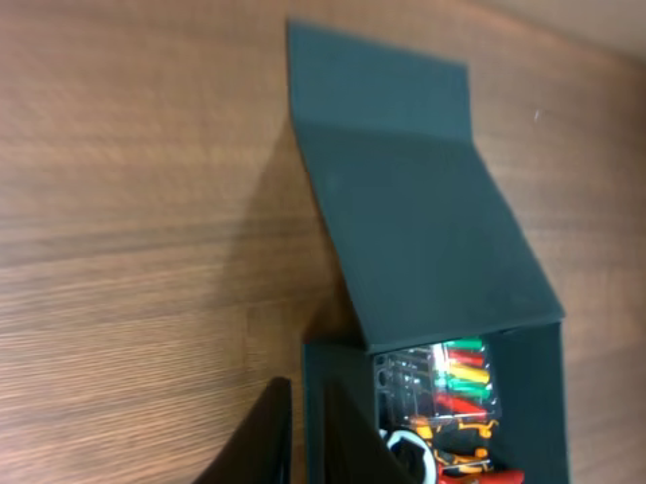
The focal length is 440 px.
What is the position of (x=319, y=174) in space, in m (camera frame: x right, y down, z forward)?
(-0.003, -0.048, 0.308)

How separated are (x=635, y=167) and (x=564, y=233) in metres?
0.20

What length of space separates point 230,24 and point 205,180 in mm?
117

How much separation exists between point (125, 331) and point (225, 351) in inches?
2.57

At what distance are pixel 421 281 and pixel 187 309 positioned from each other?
15.7 cm

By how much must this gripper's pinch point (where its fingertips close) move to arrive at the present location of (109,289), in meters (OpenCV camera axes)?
(-0.125, -0.005, 0.163)

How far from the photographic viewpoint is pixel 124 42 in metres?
0.27

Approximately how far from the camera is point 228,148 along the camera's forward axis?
0.30 m

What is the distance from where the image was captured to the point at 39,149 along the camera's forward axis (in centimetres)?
24.4

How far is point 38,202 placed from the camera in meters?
0.24

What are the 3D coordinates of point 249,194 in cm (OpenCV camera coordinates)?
(-5.2, -3.4, 30.9)

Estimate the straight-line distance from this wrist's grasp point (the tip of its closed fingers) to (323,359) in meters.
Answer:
0.21

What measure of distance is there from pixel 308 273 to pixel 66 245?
162mm

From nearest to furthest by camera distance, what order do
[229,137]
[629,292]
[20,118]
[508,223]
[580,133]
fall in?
[20,118]
[229,137]
[508,223]
[580,133]
[629,292]

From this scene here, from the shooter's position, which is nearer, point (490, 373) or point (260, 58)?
point (260, 58)

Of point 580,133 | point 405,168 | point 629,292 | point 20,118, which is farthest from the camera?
point 629,292

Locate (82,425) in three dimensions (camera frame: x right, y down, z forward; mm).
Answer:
(-139, 106, 246)

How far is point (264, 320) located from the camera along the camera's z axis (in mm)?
308

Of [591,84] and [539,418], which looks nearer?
[539,418]

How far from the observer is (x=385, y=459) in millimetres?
61

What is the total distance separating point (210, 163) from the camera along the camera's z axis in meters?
0.30

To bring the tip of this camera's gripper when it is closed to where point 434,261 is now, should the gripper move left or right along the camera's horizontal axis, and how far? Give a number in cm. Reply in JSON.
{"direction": "right", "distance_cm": 8.3}

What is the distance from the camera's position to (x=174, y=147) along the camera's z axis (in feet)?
0.93

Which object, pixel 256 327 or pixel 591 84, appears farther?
pixel 591 84

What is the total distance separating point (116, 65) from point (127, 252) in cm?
11.8

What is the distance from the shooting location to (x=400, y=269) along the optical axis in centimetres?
29.5

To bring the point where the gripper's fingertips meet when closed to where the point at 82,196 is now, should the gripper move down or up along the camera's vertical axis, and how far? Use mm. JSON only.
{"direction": "up", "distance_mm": 61}
